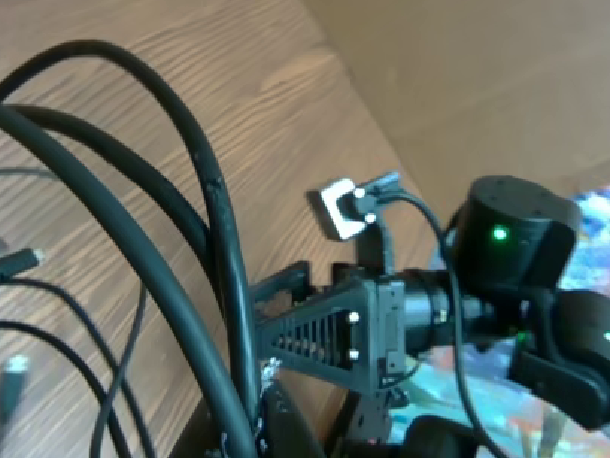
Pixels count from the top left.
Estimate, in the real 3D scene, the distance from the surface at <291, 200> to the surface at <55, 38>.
~0.34m
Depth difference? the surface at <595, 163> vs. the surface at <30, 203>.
The surface at <595, 163> is 0.41m farther back.
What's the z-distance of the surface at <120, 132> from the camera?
Close to 0.48m.
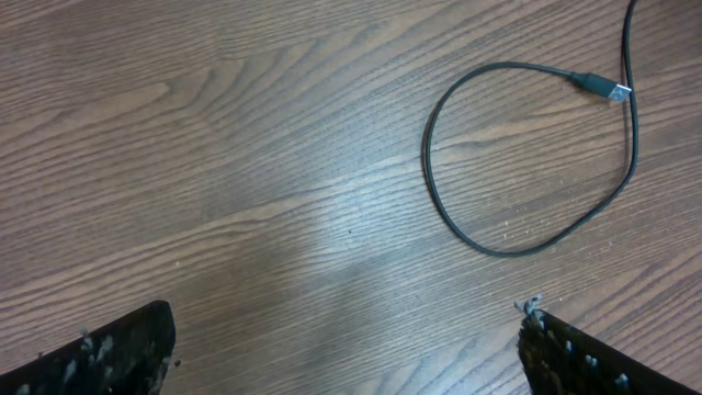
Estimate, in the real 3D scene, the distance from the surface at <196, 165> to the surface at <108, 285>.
~0.11m
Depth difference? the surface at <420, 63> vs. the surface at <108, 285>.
The surface at <420, 63> is 0.04m farther back.
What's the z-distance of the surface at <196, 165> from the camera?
Close to 0.29m.
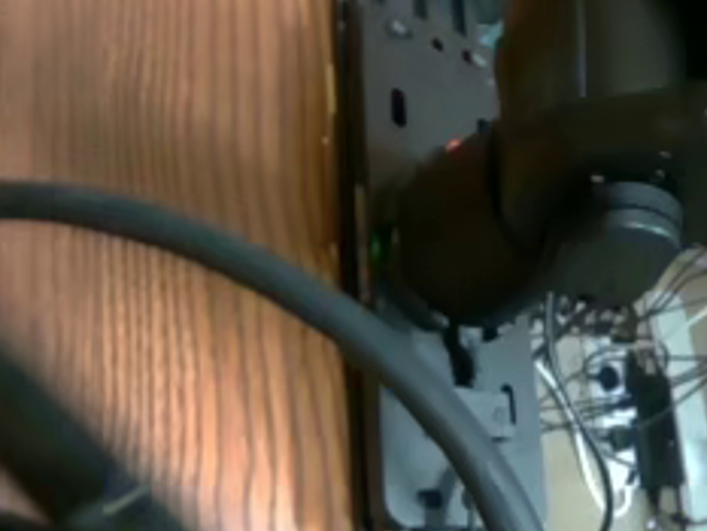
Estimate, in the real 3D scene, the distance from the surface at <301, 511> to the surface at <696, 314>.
~1.42m
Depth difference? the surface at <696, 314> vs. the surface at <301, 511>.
The surface at <696, 314> is 1.29m farther back.
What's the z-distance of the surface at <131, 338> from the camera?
Close to 0.33m.
